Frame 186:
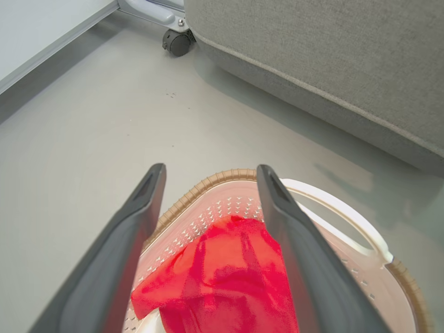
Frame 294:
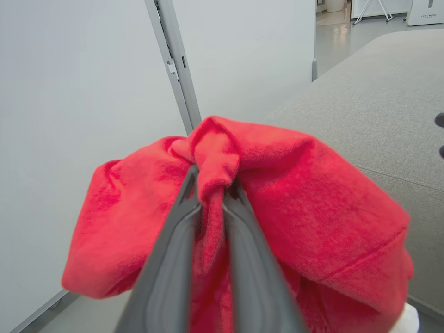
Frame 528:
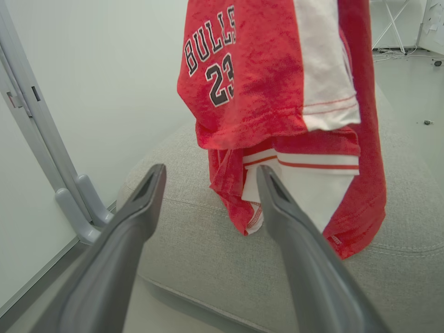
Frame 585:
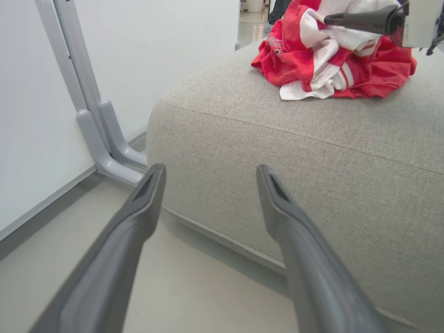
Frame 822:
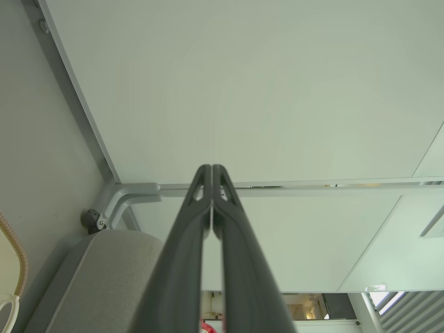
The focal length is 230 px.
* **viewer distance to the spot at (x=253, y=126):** 740 millimetres
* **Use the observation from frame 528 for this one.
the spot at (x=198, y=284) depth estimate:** 388 millimetres
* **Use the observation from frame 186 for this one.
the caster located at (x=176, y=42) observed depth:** 494 millimetres
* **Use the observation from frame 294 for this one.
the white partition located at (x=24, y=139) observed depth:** 428 millimetres
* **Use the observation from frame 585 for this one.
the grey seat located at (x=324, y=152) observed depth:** 266 millimetres
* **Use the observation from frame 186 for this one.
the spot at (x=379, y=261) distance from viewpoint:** 207 millimetres
